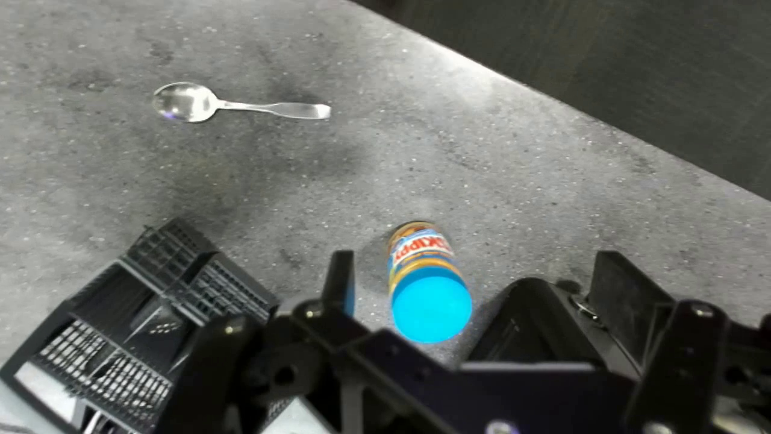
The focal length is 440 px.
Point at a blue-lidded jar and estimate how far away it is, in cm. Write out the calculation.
Position in the image: (427, 283)
Opposite edges: (390, 295), (458, 270)
Apparent span = sqrt((458 - 390)**2 + (295 - 270)**2) = 72 px
True span ~ 6.7 cm
Depth = focal length * true span / apparent span = 440 * 6.7 / 72 = 40.9 cm
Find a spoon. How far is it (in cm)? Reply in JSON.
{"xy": [244, 106], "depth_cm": 45.4}
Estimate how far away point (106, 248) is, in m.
0.508
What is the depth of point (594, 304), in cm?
16.0
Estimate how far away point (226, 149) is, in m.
0.473
